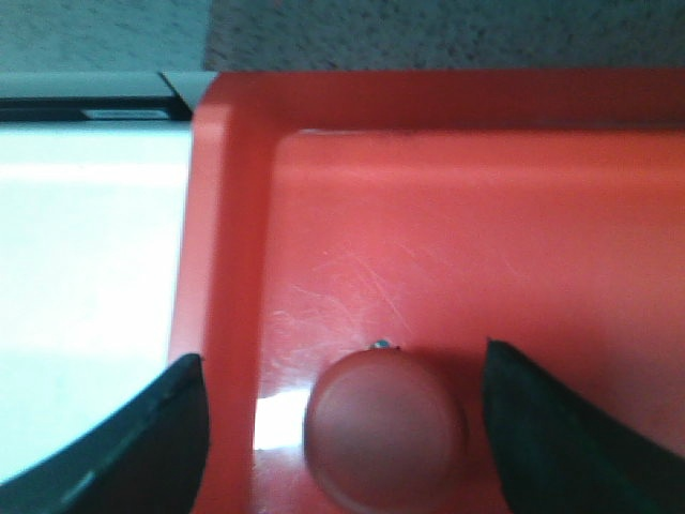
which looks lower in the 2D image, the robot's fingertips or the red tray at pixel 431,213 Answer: The robot's fingertips are lower in the 2D image.
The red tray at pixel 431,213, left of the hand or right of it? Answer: For the red tray at pixel 431,213, it's right.
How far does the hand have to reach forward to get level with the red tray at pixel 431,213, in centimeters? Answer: 9.9cm ahead.
